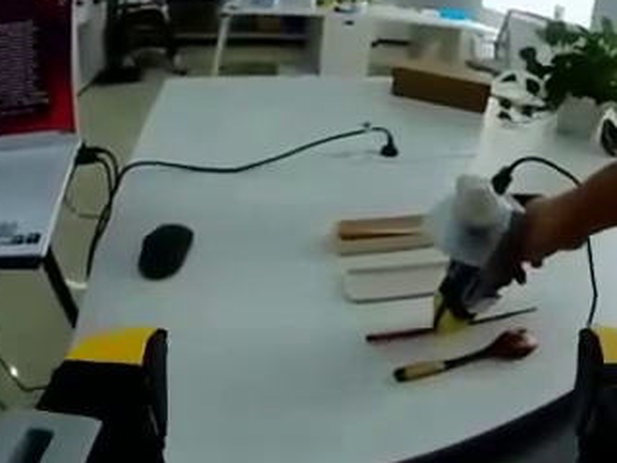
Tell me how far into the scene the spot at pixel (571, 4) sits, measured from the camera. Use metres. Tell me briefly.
I'd say 2.590 m.

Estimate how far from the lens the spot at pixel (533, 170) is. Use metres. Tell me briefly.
Estimated at 0.796 m.

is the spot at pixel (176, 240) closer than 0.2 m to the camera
No.

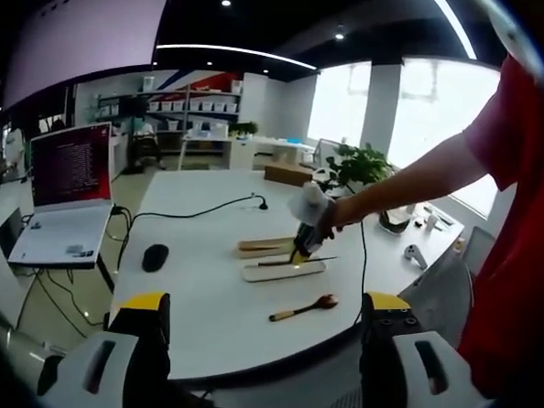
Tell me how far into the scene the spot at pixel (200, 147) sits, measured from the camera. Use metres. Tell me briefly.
I'd say 4.887 m.

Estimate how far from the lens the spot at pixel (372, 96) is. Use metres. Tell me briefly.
Estimated at 2.609 m.

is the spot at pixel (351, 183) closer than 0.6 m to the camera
No.

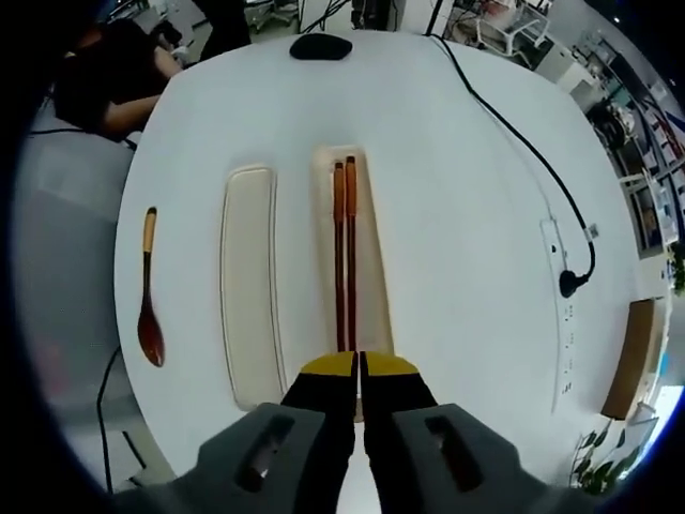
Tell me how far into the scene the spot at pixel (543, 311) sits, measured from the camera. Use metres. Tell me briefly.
I'd say 0.196 m.

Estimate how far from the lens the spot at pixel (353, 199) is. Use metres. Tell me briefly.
Estimated at 0.197 m.

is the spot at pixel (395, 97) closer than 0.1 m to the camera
No.

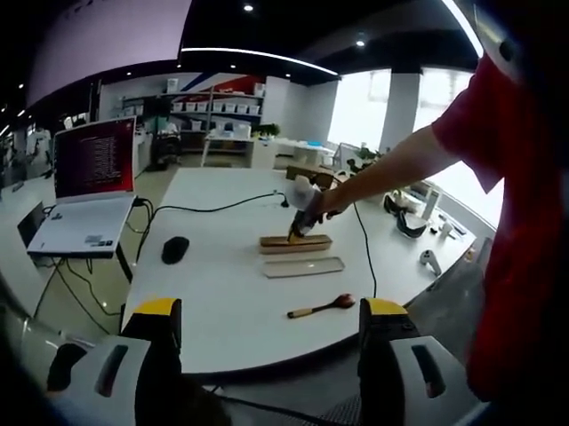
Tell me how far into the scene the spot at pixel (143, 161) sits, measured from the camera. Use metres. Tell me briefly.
I'd say 3.339 m.

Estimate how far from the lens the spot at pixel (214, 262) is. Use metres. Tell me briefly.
Estimated at 0.462 m.

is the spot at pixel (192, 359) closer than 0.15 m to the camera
No.

